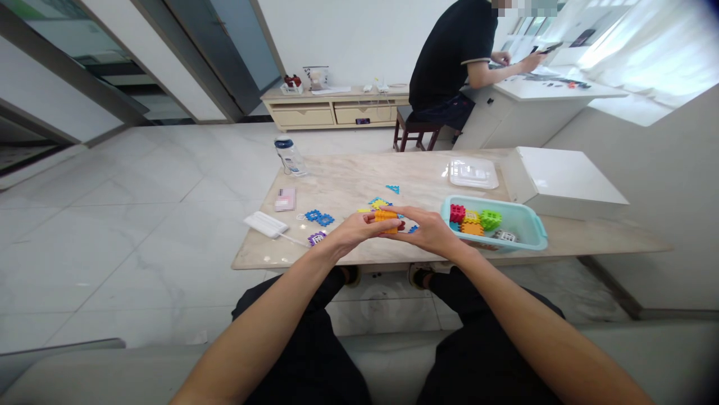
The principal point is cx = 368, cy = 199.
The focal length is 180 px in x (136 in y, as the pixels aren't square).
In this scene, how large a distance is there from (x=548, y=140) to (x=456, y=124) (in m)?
0.510

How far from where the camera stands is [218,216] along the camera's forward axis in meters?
1.208

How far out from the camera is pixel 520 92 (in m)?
0.801

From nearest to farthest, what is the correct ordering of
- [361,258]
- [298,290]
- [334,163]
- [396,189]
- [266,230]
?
1. [298,290]
2. [361,258]
3. [266,230]
4. [396,189]
5. [334,163]

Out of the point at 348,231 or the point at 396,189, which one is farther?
the point at 396,189

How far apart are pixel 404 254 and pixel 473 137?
109.4 centimetres

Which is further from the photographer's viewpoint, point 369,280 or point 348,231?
point 369,280

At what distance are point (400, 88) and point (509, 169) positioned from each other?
4.861ft

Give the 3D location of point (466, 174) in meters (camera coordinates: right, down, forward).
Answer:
(0.432, -0.144, 0.783)

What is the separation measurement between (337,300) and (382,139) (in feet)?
5.884

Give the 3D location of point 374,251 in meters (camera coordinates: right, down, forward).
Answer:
(0.018, 0.211, 0.541)

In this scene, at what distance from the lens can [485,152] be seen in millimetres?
889

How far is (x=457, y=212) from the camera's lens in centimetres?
54.6

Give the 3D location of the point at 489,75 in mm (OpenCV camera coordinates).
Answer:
(566, -769, 832)

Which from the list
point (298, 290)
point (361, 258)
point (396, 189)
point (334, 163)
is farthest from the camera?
point (334, 163)

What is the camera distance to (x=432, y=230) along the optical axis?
0.983 feet

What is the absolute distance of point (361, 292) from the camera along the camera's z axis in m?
0.865

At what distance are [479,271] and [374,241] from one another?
0.326 metres

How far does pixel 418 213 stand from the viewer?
0.312 meters

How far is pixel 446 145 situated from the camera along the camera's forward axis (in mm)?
1638

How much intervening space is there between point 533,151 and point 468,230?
53.0 cm

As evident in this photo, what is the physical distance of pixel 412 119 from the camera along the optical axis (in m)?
1.249
